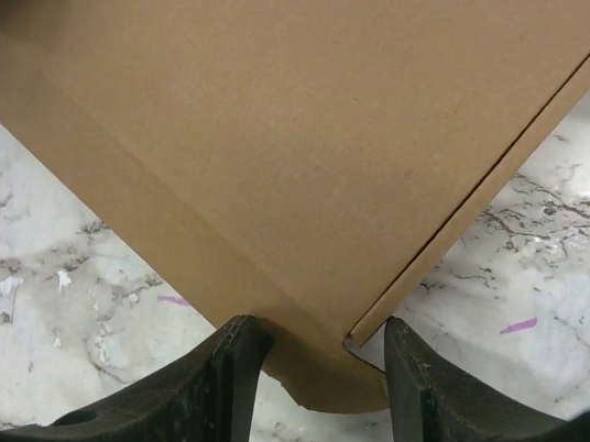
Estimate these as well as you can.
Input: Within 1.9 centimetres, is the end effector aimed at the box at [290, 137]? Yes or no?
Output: no
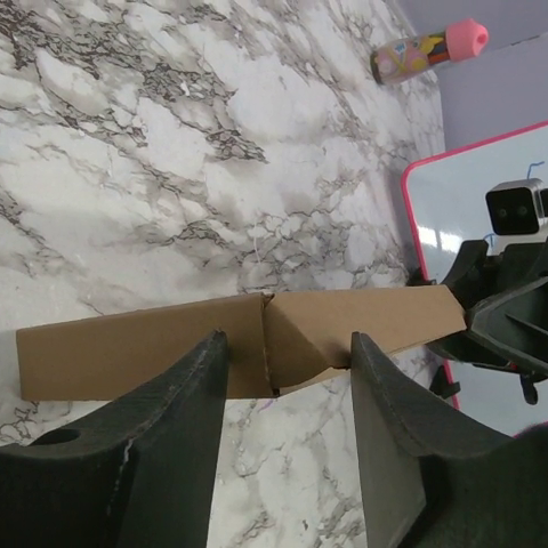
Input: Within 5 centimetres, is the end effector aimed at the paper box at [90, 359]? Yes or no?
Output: no
